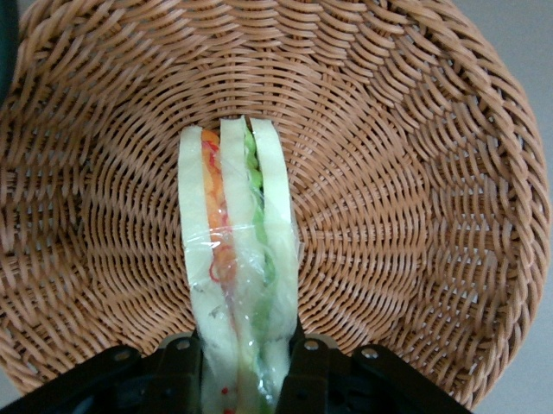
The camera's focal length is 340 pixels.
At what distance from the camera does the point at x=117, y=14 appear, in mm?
148 mm
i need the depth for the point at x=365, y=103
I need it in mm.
188 mm
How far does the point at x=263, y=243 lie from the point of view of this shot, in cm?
14.1 cm
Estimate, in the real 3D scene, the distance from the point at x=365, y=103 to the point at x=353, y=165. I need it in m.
0.035 m
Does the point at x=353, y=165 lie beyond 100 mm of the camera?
yes
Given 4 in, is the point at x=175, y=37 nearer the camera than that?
no
